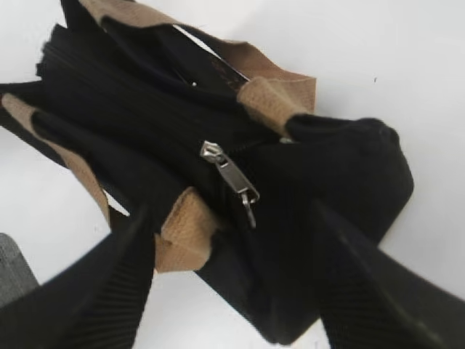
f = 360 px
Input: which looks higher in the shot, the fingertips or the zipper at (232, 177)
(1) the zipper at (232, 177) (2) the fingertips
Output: 1
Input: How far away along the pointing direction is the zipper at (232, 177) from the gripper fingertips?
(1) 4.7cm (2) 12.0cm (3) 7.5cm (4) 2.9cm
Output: 3
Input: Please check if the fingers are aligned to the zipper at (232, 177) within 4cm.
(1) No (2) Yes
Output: 2
